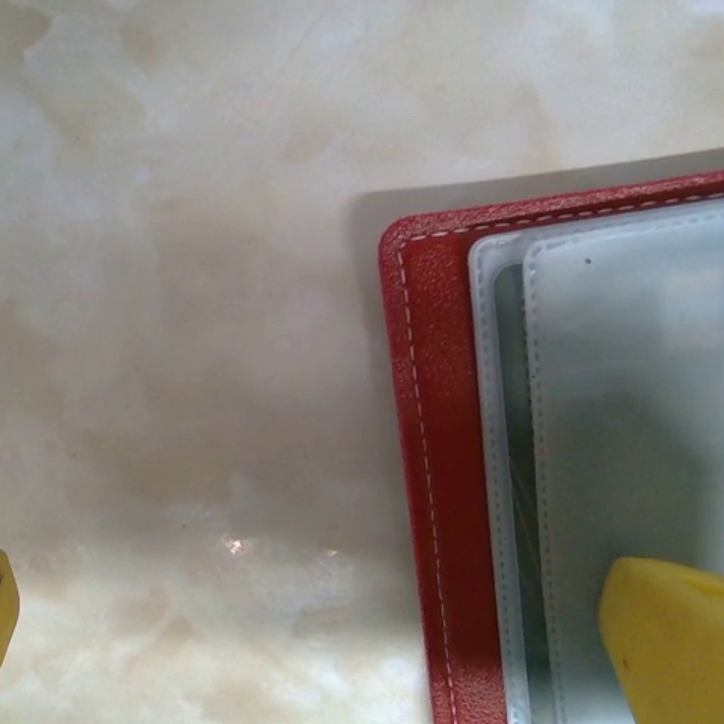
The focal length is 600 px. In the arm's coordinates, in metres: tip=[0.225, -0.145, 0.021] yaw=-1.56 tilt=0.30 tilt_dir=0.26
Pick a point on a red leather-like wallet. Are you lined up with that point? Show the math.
Red leather-like wallet: at (426, 248)
Spot straight below the gripper: (313, 548)
Error right in the image ≈ 0.017 m
Error up in the image ≈ 0.052 m
Image right, in the arm's axes = (cos(yaw), sin(yaw)) = (cos(-1.56), sin(-1.56)) = (0.011, -1.000)
Image up, in the arm's axes = (-sin(yaw), cos(yaw)) = (1.000, 0.011)
Move = error right × image right + error up × image up = 0.017 × (0.011, -1.000) + 0.052 × (1.000, 0.011) = (0.052, -0.016) m
New position = tip + move = (0.225, -0.145) + (0.052, -0.016) = (0.277, -0.161) m
Length of the move = √(0.052² + (-0.016)²) = 0.054 m
Lined up (within 0.02 m)? 0.054 ≥ 0.02, so no
